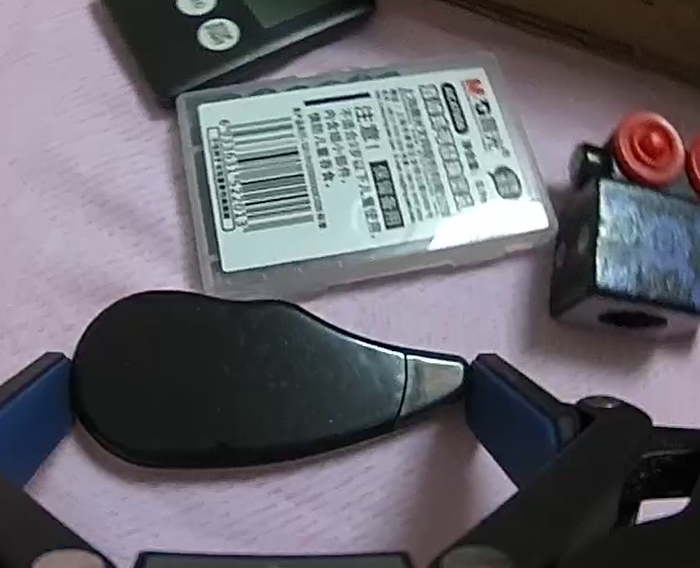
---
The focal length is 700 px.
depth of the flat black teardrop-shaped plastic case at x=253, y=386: 6 in
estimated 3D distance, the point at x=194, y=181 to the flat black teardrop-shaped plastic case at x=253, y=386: 2 in
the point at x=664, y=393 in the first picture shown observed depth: 7 in
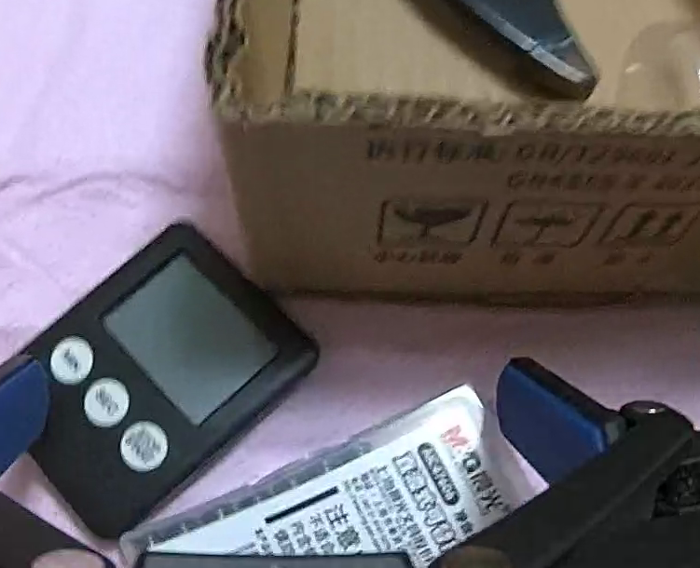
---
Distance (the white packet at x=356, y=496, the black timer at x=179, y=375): 2 in
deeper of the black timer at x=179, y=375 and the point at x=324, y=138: The black timer at x=179, y=375
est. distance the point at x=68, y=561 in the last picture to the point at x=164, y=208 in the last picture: 5 in
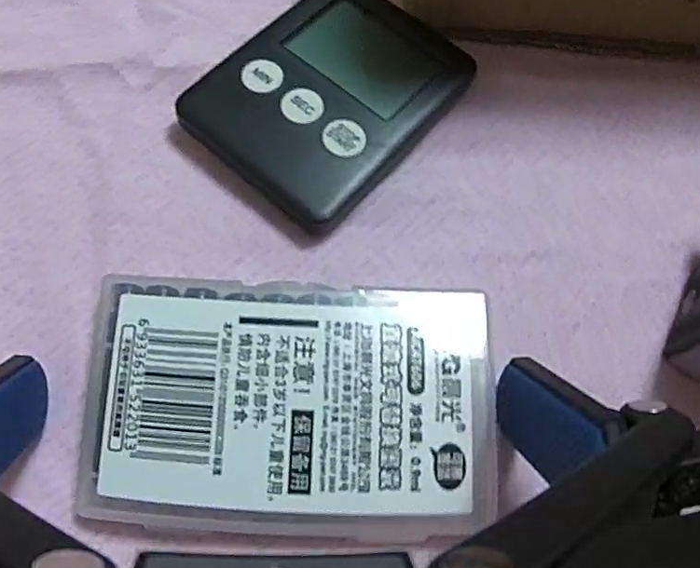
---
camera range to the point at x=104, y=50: 7 in
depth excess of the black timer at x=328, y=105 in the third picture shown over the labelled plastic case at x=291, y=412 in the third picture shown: 1 in
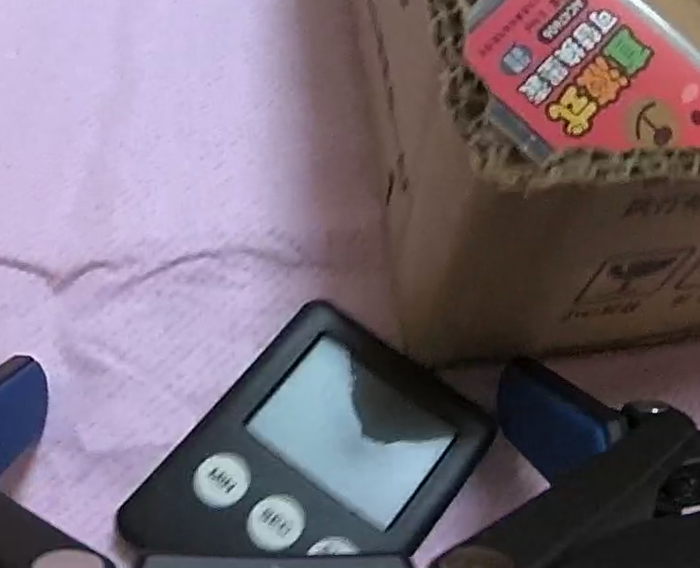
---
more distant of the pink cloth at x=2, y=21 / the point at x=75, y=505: The pink cloth at x=2, y=21
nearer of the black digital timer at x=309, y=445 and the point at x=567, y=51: The black digital timer at x=309, y=445
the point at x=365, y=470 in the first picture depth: 6 in
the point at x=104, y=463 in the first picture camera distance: 6 in
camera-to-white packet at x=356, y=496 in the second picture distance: 6 in
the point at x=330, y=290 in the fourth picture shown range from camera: 7 in
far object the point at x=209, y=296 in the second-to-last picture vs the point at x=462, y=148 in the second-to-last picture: The point at x=462, y=148 in the second-to-last picture
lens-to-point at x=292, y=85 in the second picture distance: 7 in
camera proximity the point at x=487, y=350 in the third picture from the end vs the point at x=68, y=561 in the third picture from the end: The point at x=68, y=561 in the third picture from the end
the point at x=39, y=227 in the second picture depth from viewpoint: 7 in
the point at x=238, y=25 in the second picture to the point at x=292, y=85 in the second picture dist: 3 in
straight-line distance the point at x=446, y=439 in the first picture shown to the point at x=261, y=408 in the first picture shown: 2 in
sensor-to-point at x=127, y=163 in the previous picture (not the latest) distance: 7 in
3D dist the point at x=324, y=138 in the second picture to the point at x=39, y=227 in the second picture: 4 in
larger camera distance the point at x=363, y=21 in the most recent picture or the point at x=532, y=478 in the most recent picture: The point at x=363, y=21 in the most recent picture
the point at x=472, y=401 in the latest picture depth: 6 in
